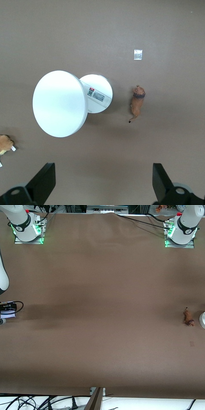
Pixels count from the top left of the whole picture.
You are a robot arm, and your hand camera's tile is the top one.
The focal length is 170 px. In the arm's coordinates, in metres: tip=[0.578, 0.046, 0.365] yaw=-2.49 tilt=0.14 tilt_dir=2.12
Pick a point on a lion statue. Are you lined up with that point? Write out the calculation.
Lion statue: at (137, 102)
Spot straight below the gripper: (113, 97)
Gap right in the image ≈ 0.069 m
Gap up in the image ≈ -0.006 m
Image right, in the arm's axes = (cos(yaw), sin(yaw)) = (cos(-2.49), sin(-2.49)) = (-0.795, -0.606)
Image up, in the arm's axes = (-sin(yaw), cos(yaw)) = (0.606, -0.795)
Move = gap right × image right + gap up × image up = 0.069 × (-0.795, -0.606) + (-0.006) × (0.606, -0.795) = (-0.058, -0.037) m
Goal = tip + move = (0.578, 0.046) + (-0.058, -0.037) = (0.520, 0.009) m
Distance to move = √((-0.058)² + (-0.037)²) = 0.069 m
Lined up (within 0.02 m)? 0.069 ≥ 0.02, so no
